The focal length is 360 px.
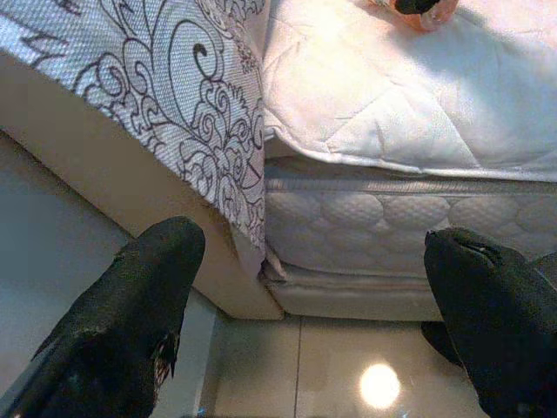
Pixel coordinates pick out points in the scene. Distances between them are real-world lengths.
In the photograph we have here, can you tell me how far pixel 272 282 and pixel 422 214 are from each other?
10.77 inches

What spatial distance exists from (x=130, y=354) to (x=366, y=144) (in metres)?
0.293

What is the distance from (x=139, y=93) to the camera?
0.487 feet

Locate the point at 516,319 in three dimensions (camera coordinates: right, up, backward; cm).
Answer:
(4.4, -2.0, -6.6)

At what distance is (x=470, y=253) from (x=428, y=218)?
0.319 meters

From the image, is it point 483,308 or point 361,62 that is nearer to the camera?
point 483,308

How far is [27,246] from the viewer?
12.80 inches

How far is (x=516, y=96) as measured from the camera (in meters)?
0.319

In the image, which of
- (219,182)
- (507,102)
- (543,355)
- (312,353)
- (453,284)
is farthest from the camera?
(312,353)

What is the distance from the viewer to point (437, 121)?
321 millimetres

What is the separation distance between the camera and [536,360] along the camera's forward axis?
6.2cm

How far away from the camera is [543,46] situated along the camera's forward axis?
0.339 metres

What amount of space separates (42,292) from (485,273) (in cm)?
38.3

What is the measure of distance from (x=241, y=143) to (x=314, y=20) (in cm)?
23.1

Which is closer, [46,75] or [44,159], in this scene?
[46,75]

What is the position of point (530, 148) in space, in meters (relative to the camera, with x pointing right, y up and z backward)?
(0.224, 0.054, -0.316)

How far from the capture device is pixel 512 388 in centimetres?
6.7

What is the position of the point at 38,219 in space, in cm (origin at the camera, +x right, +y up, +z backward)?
(-22.7, -1.0, -33.7)

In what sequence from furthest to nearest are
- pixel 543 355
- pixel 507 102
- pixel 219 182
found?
pixel 507 102 > pixel 219 182 > pixel 543 355

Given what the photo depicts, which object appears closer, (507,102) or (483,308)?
(483,308)

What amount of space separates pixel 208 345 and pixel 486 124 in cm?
61.9

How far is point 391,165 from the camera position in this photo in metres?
0.332

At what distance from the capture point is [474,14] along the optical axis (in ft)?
1.198
